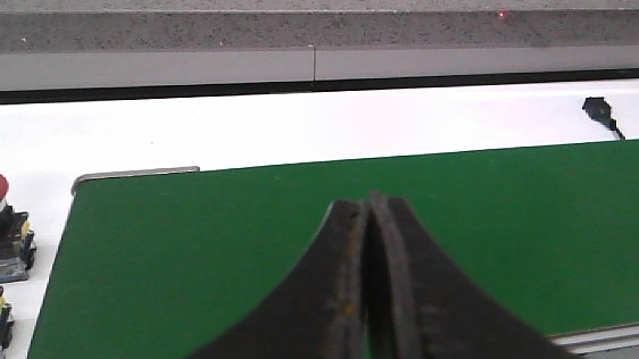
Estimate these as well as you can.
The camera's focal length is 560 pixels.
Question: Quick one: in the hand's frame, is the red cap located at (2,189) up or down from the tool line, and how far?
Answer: Down: 9.9cm

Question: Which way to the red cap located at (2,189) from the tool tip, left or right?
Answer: Left

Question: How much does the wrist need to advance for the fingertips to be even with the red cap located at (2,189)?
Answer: Roughly 22.1cm

